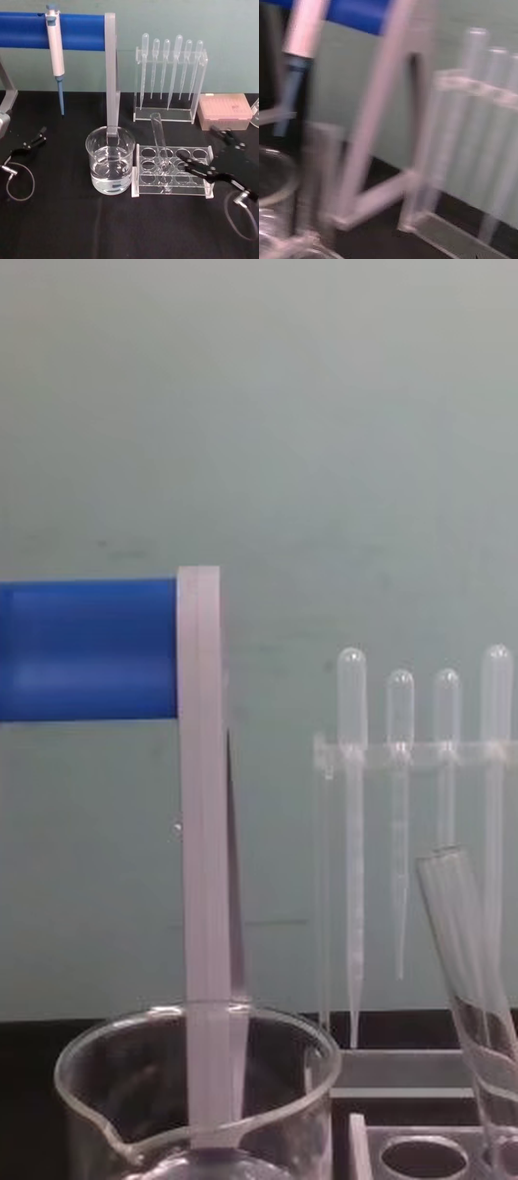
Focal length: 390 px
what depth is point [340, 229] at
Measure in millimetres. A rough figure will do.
about 427 mm
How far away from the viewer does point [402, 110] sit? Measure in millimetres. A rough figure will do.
about 919 mm
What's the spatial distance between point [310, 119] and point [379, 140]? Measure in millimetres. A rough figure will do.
about 253 mm
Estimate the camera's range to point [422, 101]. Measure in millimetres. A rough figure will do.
about 466 mm
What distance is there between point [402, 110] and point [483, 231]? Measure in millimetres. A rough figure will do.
about 487 mm
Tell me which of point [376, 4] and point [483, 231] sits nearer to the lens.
point [376, 4]
